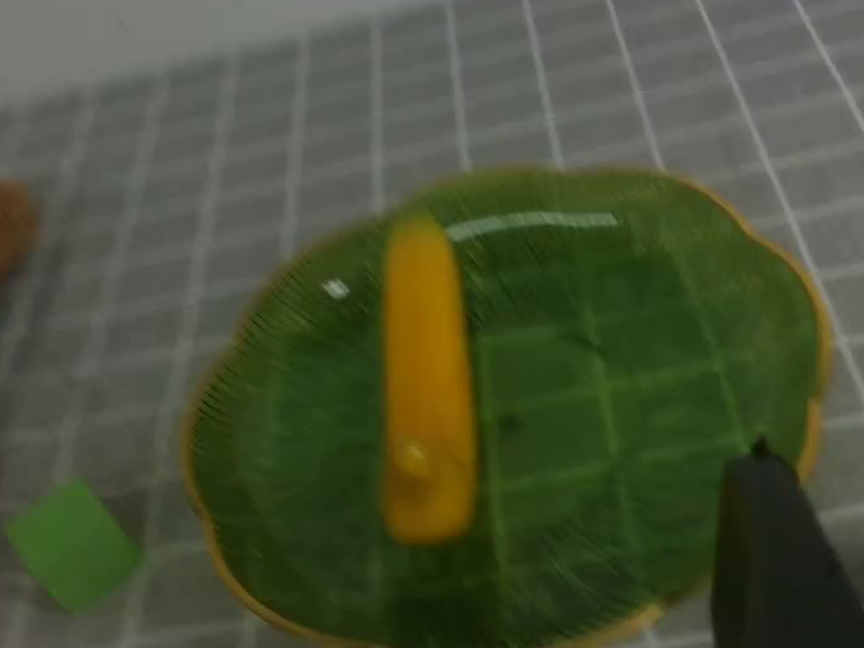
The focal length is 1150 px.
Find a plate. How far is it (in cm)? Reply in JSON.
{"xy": [616, 357], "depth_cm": 48.3}
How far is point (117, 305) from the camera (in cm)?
59.6
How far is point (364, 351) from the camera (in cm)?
51.8
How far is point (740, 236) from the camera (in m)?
0.46
